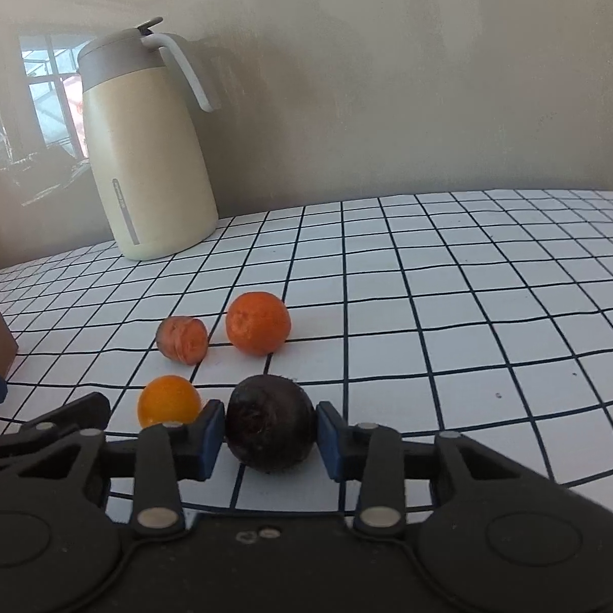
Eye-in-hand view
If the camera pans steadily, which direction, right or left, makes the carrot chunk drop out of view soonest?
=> right
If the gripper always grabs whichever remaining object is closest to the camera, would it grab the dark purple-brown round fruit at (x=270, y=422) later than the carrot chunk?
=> no
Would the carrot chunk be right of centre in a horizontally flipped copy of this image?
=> yes
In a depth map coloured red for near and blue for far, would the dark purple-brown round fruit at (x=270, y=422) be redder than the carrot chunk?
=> yes
